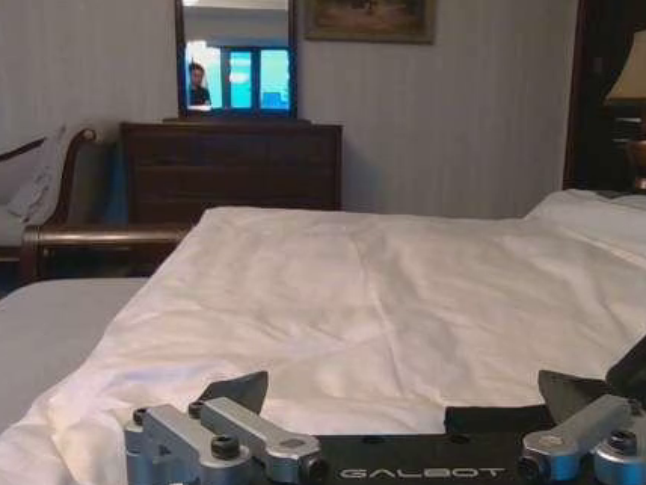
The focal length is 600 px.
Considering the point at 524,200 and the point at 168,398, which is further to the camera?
the point at 524,200

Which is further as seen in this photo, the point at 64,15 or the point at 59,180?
the point at 64,15

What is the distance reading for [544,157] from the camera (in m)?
3.893

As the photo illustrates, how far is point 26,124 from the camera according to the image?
3.594 meters

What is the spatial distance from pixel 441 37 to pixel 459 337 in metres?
3.265

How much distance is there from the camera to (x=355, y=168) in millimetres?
3802

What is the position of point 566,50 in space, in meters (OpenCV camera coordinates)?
(1.592, -1.253, 3.771)

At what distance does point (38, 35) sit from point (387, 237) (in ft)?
9.684

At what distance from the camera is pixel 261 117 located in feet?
12.042

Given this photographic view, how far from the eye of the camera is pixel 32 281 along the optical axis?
1.783 meters

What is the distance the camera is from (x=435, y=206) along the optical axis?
3895 millimetres

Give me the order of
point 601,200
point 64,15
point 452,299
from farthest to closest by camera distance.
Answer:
1. point 64,15
2. point 601,200
3. point 452,299

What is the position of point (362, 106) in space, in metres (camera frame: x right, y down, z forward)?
(0.257, -0.850, 3.734)

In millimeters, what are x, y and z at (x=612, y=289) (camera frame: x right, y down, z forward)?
(498, 81, 988)

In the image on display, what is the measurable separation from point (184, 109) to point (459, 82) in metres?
1.706

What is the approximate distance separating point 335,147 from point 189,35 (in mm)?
1120

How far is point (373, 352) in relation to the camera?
29.15 inches

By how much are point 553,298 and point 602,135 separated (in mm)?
3089

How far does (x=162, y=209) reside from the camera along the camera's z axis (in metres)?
3.263

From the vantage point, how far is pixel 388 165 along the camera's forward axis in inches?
150.31

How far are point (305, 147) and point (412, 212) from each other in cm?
98.5

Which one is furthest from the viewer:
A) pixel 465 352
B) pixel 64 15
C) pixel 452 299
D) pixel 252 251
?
pixel 64 15

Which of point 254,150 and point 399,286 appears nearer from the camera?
point 399,286
